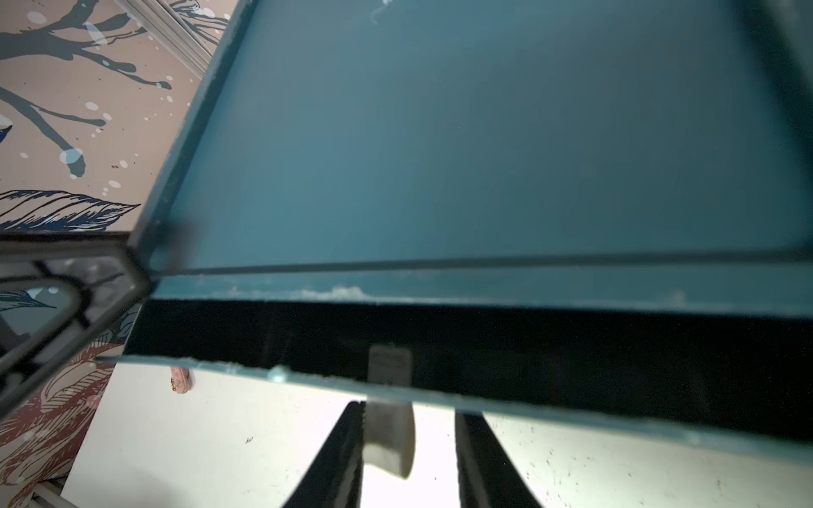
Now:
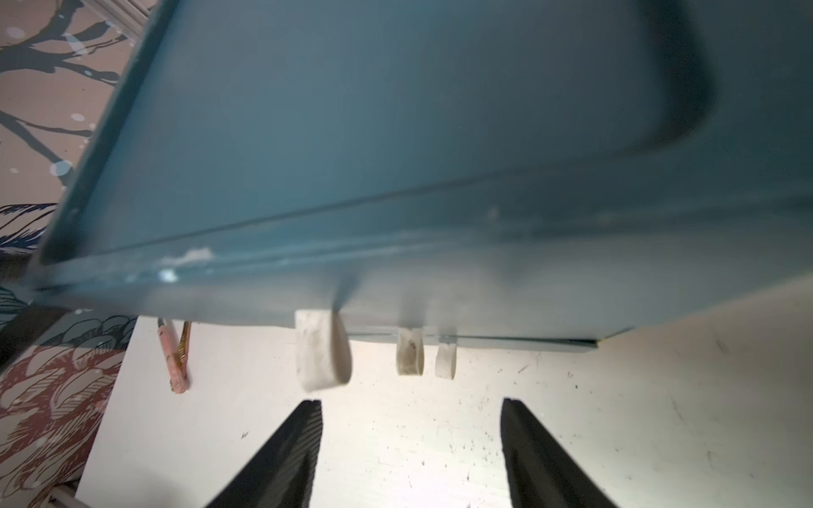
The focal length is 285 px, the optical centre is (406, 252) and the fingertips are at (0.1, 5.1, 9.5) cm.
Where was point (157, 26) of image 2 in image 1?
[231, 45]
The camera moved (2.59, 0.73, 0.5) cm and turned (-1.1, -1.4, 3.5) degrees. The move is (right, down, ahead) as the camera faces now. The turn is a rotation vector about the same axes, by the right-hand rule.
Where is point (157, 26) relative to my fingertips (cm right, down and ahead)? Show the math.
In image 1: (231, 45)
Lens distortion: small
With the camera's turn undone = (231, 45) rotated by (1.1, 1.4, -3.5) degrees = (226, 51)
Parallax in x = 226 - 157 = 69 px
Pixels from centre = 226 - 406 = -180 px
Depth = (focal length * move right - pixels from centre * move ahead) / parallax = (285 * 2.59 - (-180) * 0.5) / 69 = (738.15 - (-90)) / 69 = 828.15 / 69 = 12.0 cm
Right of the camera ≈ -10.5 cm
Down from the camera ≈ -8.9 cm
Offset = (right, down, depth) - fingertips = (-10.5, -8.9, 12.0) - (0.1, 5.1, 9.5) = (-10.6, -14.0, 2.5) cm
Between the fingers? no
